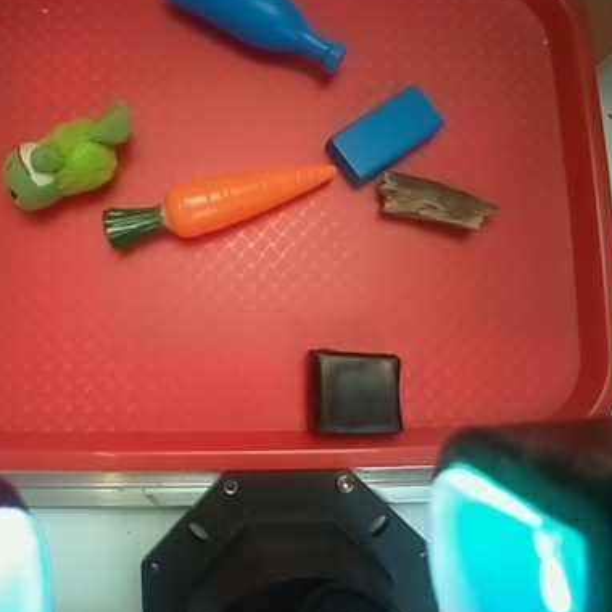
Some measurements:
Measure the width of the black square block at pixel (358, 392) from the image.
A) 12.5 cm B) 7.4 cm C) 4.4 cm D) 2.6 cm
C
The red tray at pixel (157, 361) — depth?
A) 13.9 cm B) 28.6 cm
B
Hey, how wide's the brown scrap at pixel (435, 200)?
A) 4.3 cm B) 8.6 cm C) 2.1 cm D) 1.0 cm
C
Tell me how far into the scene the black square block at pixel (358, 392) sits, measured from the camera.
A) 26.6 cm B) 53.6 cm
A
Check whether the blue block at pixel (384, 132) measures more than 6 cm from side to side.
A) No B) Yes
A
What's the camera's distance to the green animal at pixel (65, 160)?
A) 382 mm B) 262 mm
B
